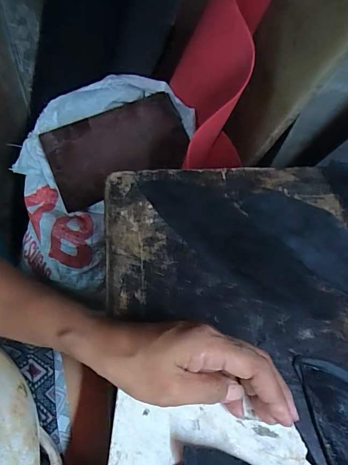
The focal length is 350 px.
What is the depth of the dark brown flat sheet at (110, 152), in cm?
71.8
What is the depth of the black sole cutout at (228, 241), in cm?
35.2
